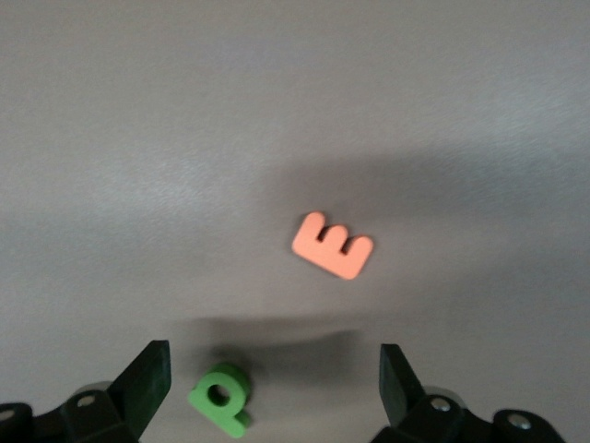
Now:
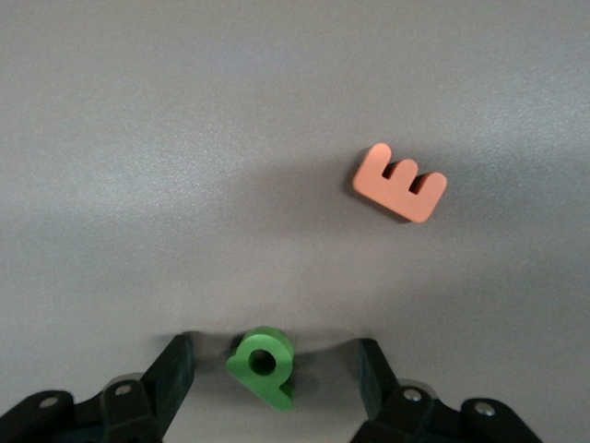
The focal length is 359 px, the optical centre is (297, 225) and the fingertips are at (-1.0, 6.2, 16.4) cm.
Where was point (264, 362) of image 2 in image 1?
[221, 395]
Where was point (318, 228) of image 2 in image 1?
[267, 275]
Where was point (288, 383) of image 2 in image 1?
[242, 412]
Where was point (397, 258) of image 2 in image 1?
[333, 305]
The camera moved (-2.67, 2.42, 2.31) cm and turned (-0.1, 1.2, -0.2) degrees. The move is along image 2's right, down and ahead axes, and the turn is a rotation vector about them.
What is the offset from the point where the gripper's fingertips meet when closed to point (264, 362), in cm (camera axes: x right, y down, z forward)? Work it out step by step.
Match in image 1: (221, 395)
Lens distortion: small
Without the rotation = (221, 395) rotated by (0.1, -1.2, 0.2) degrees = (213, 395)
Disparity in x = 213 - 264 = -51 px
Pixels from centre = 213 - 297 = -84 px
Depth = (focal length · move right - pixels from centre · move ahead) / disparity = (359 · (-2.67) - (-84) · 2.31) / (-51) = (-958.53 - (-194.04)) / (-51) = -764.49 / (-51) = 15.0 cm
Right of the camera = (x - centre x) · depth / focal length = (264 - 297) · 15.0 / 359 = -1.4 cm
Down from the camera = (y - centre y) · depth / focal length = (362 - 225) · 15.0 / 359 = 5.7 cm
Offset = (right, down, depth) - fingertips = (-1.4, 5.7, 15.0) - (-1.0, 6.2, 16.4) = (-0.4, -0.5, -1.4) cm
Between the fingers? yes
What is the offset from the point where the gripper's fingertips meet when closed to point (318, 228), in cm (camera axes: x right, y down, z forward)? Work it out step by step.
Match in image 1: (267, 275)
Lens distortion: small
Without the rotation = (267, 275) rotated by (0.1, -1.2, 0.2) degrees = (259, 274)
Disparity in x = 259 - 318 = -59 px
Pixels from centre = 259 - 297 = -38 px
Depth = (focal length · move right - pixels from centre · move ahead) / disparity = (359 · (-2.67) - (-38) · 2.31) / (-59) = (-958.53 - (-87.78)) / (-59) = -870.75 / (-59) = 14.8 cm
Right of the camera = (x - centre x) · depth / focal length = (318 - 297) · 14.8 / 359 = 0.9 cm
Down from the camera = (y - centre y) · depth / focal length = (228 - 225) · 14.8 / 359 = 0.1 cm
Offset = (right, down, depth) - fingertips = (0.9, 0.1, 14.8) - (-1.0, 6.2, 16.4) = (1.9, -6.1, -1.6) cm
Between the fingers? no
